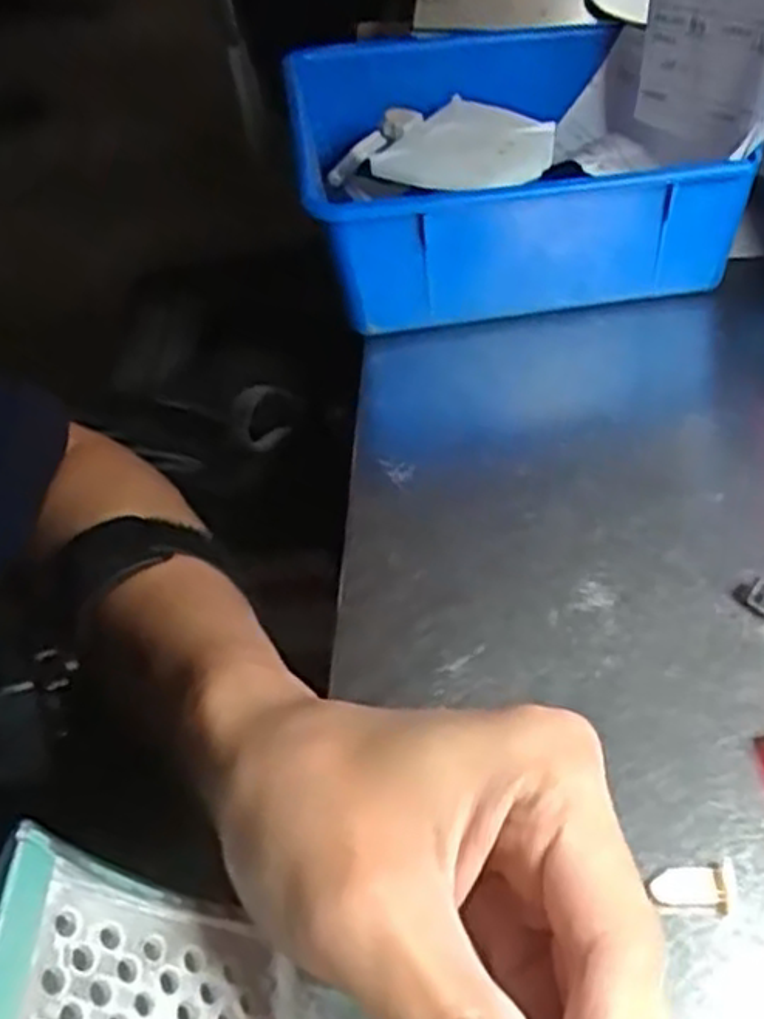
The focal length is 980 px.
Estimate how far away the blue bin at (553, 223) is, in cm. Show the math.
Edges: (309, 208), (761, 148)
Physical size ≈ 19.8 cm
Apparent size = sqrt((761 - 309)^2 + (208 - 148)^2) = 456 px
Distance = focal length * physical size / apparent size = 980 * 19.8 / 456 = 42.6 cm
